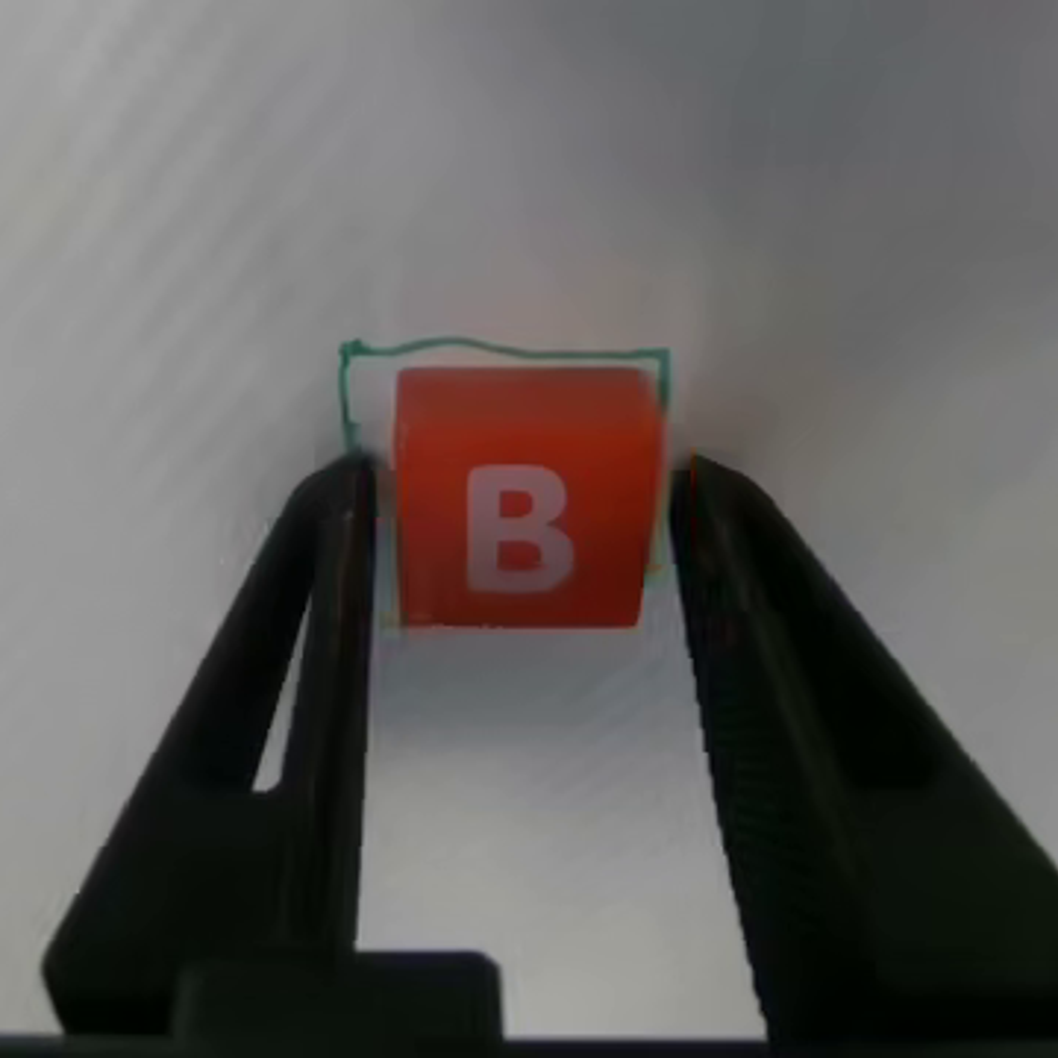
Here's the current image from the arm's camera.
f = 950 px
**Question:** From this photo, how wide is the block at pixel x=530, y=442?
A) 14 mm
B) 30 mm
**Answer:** B)

